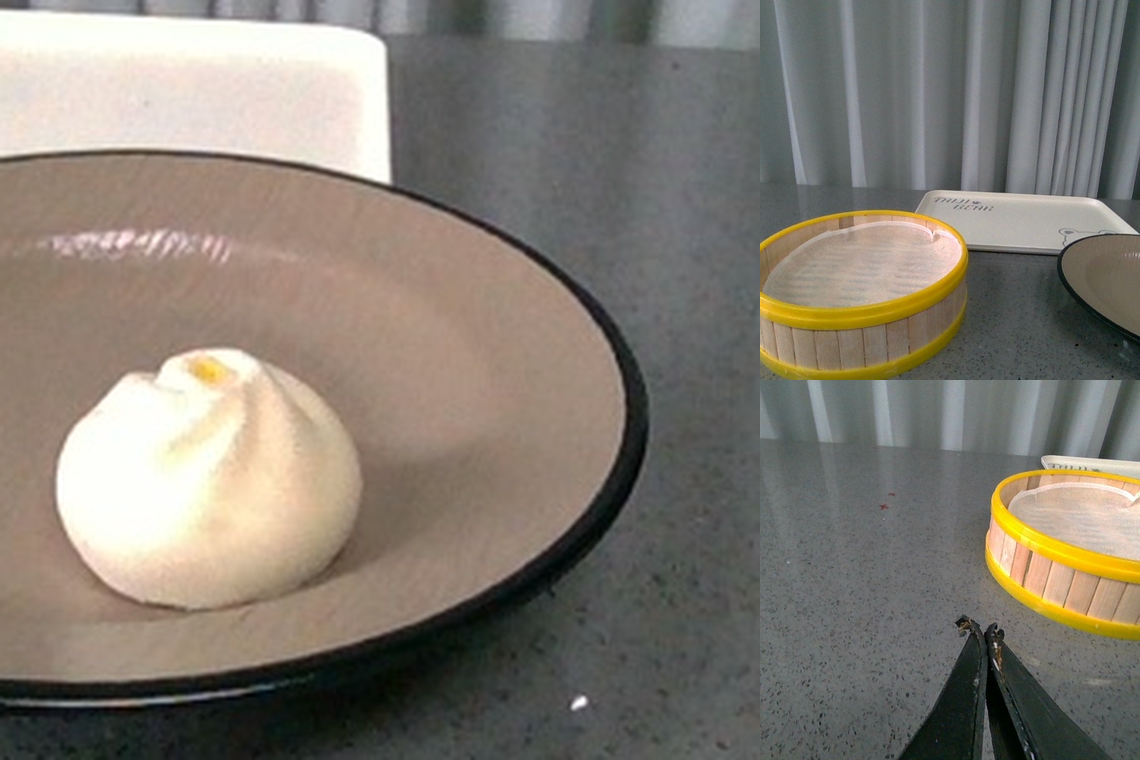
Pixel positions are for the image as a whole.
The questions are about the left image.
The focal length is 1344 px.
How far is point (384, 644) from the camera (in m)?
0.208
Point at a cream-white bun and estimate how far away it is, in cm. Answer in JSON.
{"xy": [209, 478], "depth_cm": 23.7}
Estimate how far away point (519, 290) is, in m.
0.324
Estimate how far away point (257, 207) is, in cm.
37.1
